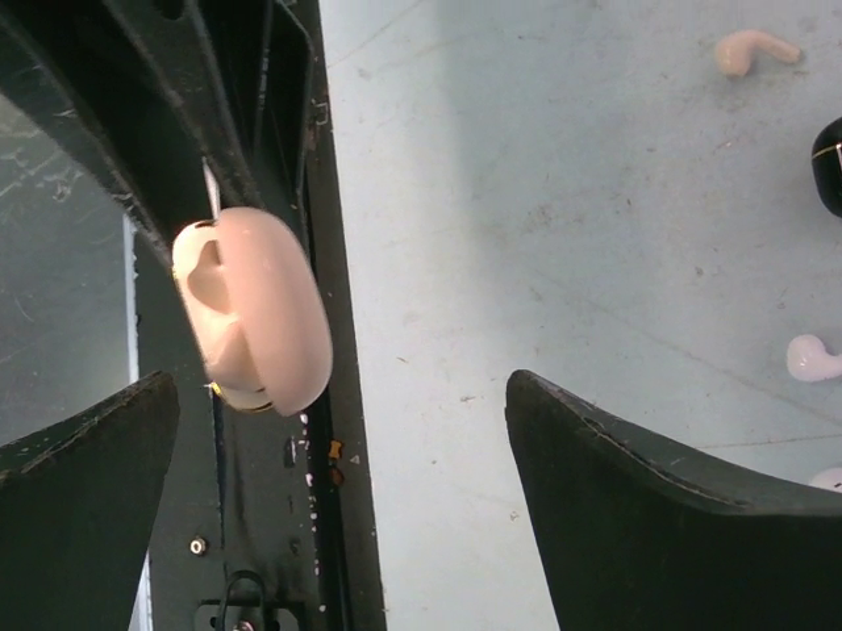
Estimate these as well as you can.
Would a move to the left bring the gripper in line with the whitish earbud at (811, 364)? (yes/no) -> no
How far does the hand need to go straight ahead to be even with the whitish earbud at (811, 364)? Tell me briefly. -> Something like 4.2 cm.
